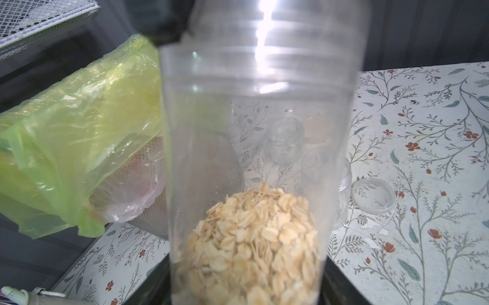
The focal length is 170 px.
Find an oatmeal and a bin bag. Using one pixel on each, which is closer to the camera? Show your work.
Oatmeal: pixel (251, 245), depth ≈ 6.0 cm
Bin bag: pixel (79, 119), depth ≈ 13.1 cm
Depths: 6.0 < 13.1
Closer: oatmeal
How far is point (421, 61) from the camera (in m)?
0.44
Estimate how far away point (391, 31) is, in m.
0.43
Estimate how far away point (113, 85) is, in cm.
13.6
